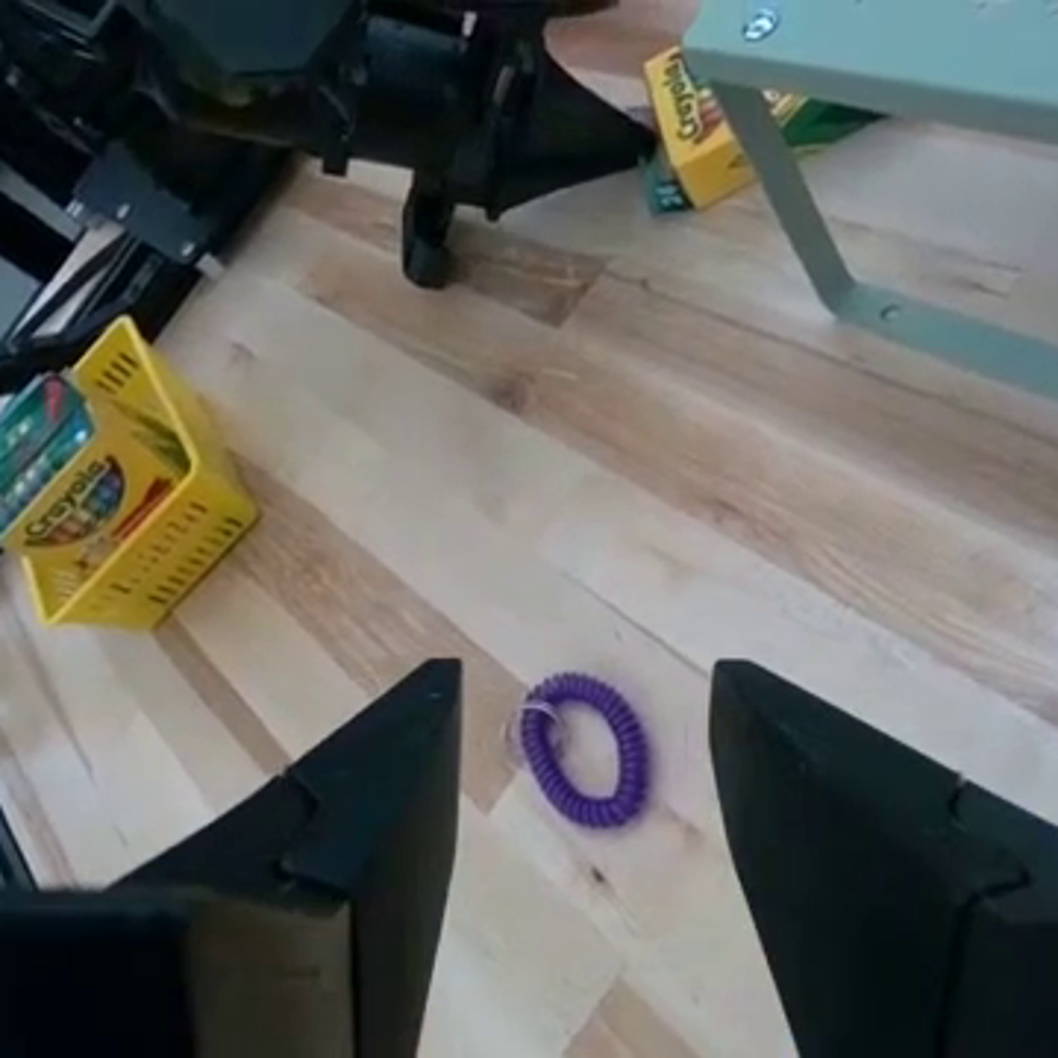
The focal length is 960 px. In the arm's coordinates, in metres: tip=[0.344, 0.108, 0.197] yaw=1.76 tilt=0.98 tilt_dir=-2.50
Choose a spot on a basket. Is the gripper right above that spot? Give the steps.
Basket: pixel (121, 592)
Spot straight below the gripper: (944, 892)
Gap right in the picture ≈ -0.341 m
Gap up in the picture ≈ 0.156 m
Picture right, in the arm's axes = (cos(yaw), sin(yaw)) = (cos(1.76), sin(1.76)) = (-0.188, 0.982)
Picture up, in the arm's axes = (-sin(yaw), cos(yaw)) = (-0.982, -0.188)
Move = gap right * picture right + gap up * picture up = -0.341 * (-0.188, 0.982) + 0.156 * (-0.982, -0.188) = (-0.089, -0.364) m
Goal = tip + move = (0.344, 0.108) + (-0.089, -0.364) = (0.255, -0.256) m
Length of the move = sqrt((-0.089)^2 + (-0.364)^2) = 0.375 m
Lined up (within 0.02 m)? 0.375 >= 0.02, so no
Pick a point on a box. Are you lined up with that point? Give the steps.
Box: pixel (695, 171)
Spot straight below the gripper: (944, 892)
Gap right in the picture ≈ -0.037 m
Gap up in the picture ≈ 0.280 m
Picture right, in the arm's axes = (cos(yaw), sin(yaw)) = (cos(1.76), sin(1.76)) = (-0.188, 0.982)
Picture up, in the arm's axes = (-sin(yaw), cos(yaw)) = (-0.982, -0.188)
Move = gap right * picture right + gap up * picture up = -0.037 * (-0.188, 0.982) + 0.280 * (-0.982, -0.188) = (-0.268, -0.089) m
Goal = tip + move = (0.344, 0.108) + (-0.268, -0.089) = (0.076, 0.019) m
Length of the move = sqrt((-0.268)^2 + (-0.089)^2) = 0.282 m
Lined up (within 0.02 m)? 0.282 >= 0.02, so no
